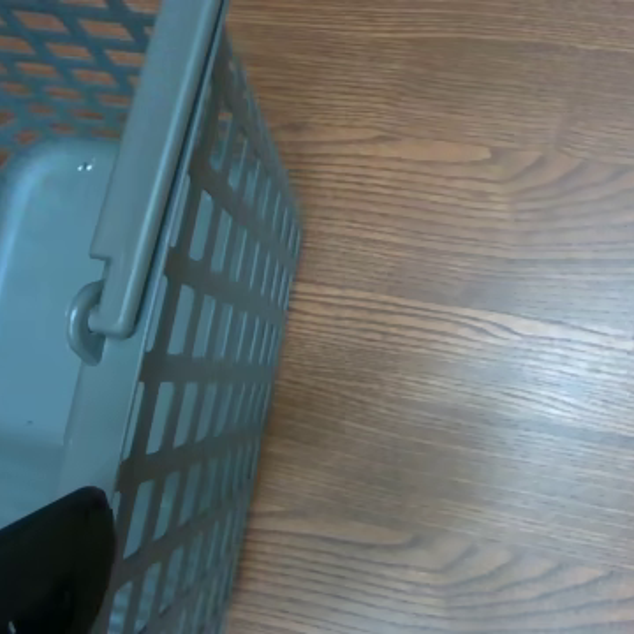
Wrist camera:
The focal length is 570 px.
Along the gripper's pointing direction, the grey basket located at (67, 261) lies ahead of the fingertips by 34.2 centimeters.
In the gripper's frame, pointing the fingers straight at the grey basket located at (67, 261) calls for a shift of 26.0 centimeters to the left and 8.1 centimeters down.
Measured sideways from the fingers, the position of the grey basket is 26.0 centimeters to the left.
